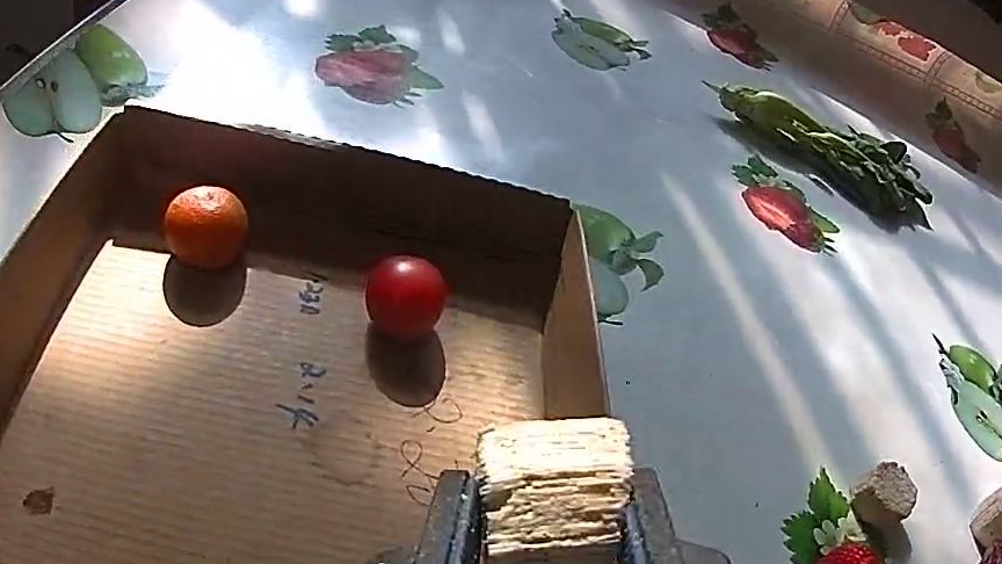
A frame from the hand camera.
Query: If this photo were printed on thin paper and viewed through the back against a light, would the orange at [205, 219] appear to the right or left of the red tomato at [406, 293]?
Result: right
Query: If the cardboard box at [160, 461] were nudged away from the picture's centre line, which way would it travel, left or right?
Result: left
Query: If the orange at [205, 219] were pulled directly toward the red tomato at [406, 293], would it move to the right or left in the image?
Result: right
